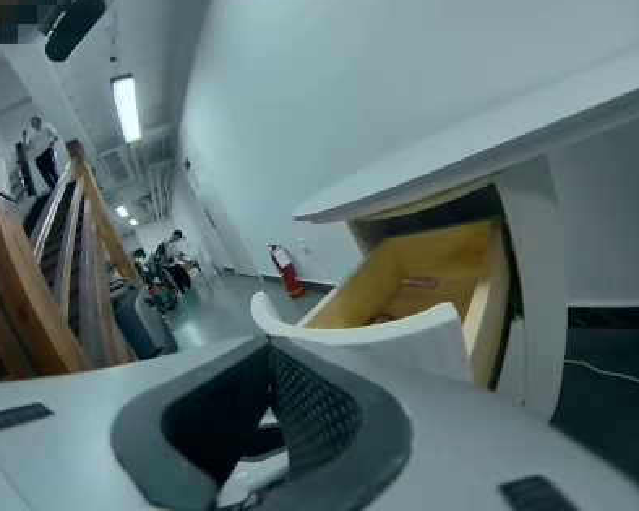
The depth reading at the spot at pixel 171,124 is 2.58 metres.
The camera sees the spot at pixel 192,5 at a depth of 1.06 metres.
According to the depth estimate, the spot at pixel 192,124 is 2.18 metres from the camera.
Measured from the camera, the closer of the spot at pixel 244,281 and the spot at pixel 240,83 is the spot at pixel 240,83.
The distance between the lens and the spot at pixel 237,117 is 1.49 metres.
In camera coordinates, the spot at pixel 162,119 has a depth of 2.67 metres.
